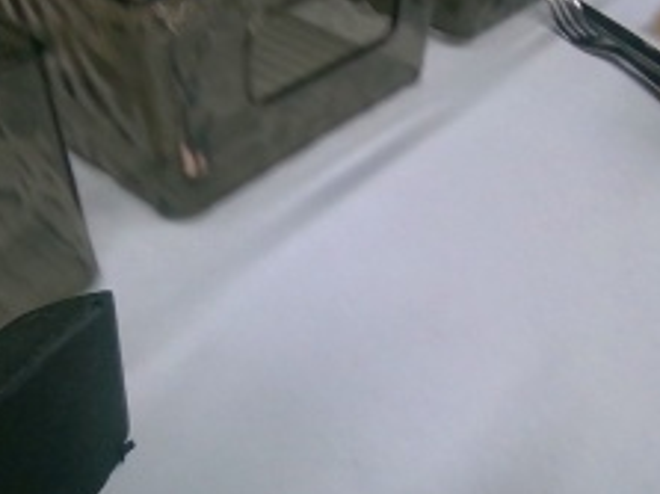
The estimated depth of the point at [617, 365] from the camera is 0.195 meters.
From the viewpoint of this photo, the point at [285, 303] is 0.205 meters away.
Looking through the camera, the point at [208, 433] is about 0.171 meters away.
